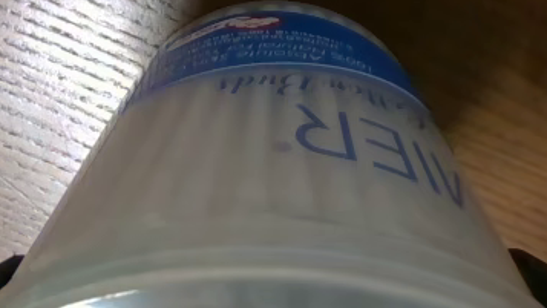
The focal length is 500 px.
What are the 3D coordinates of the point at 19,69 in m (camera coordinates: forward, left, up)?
(0.120, 0.063, 0.021)

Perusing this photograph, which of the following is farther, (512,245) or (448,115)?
(512,245)

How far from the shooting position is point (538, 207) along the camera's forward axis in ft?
0.465

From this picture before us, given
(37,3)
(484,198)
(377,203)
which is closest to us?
(377,203)

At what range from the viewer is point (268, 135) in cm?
6.6

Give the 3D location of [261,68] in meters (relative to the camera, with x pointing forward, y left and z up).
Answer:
(0.080, 0.002, 0.014)

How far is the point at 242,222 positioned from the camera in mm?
54

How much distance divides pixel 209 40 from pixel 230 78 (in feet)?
0.059

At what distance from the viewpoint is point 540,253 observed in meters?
0.152

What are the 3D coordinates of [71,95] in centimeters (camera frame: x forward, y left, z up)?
(12.4, 5.1, 1.5)

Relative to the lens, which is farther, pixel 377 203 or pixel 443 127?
pixel 443 127

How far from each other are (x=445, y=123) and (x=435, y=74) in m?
0.014

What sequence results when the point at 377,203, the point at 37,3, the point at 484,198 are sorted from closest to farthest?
1. the point at 377,203
2. the point at 37,3
3. the point at 484,198

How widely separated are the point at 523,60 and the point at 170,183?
0.308 ft

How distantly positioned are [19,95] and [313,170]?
9.6 centimetres

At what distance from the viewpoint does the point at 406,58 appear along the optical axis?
0.117 metres

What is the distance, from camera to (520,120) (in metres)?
0.126

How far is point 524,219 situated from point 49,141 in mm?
133

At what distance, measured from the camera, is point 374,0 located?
0.110m

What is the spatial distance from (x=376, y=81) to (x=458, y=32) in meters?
0.042

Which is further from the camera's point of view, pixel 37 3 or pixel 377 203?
pixel 37 3

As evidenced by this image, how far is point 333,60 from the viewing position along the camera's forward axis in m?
0.084

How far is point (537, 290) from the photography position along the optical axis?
0.273 feet
